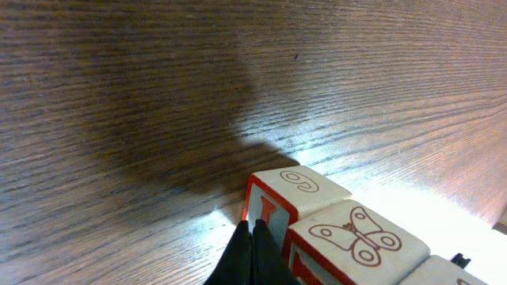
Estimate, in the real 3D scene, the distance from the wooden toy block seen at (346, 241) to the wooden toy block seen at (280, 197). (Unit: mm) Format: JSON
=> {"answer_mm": 26}
